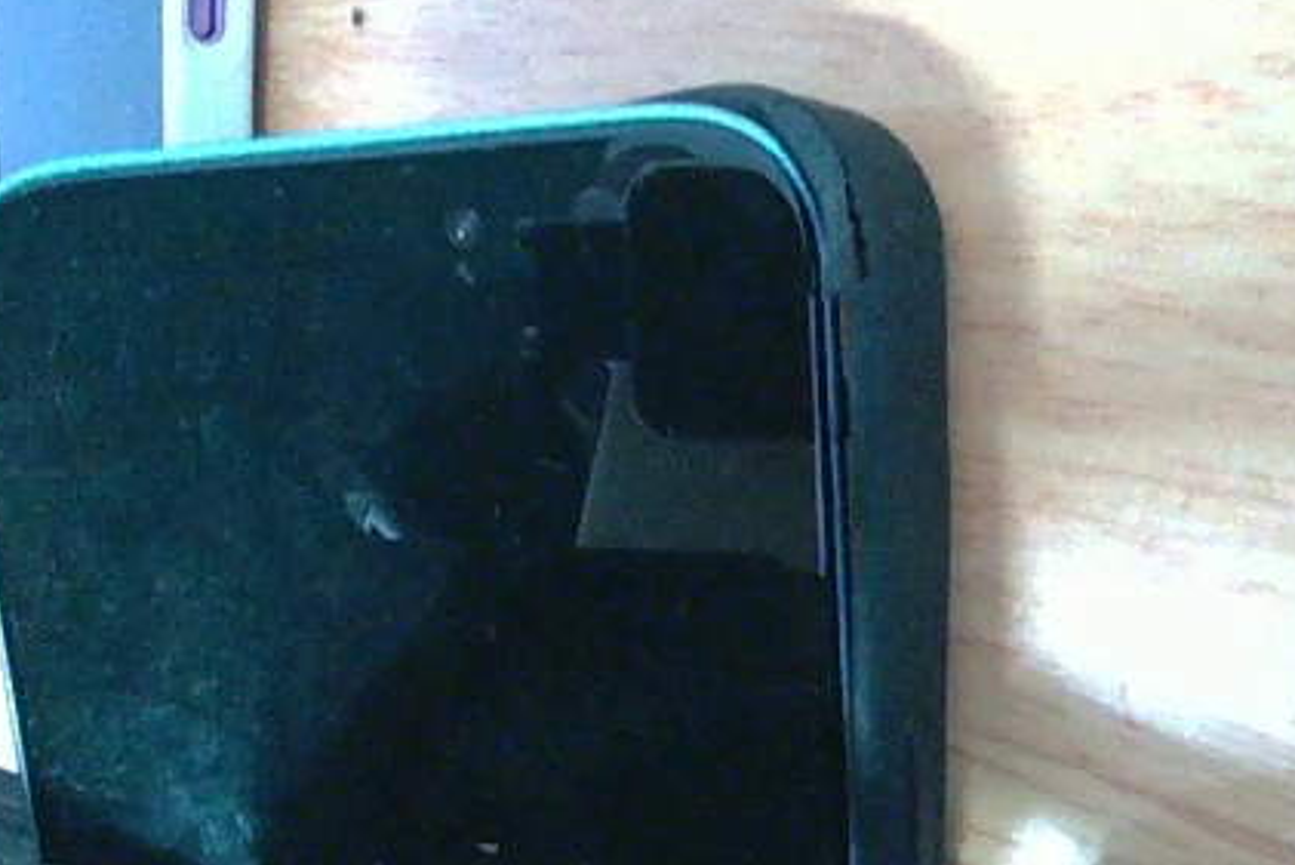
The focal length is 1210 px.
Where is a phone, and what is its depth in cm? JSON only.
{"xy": [469, 490], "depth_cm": 9.0}
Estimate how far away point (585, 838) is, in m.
0.095
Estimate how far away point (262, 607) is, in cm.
9.7
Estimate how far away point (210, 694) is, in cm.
9.9
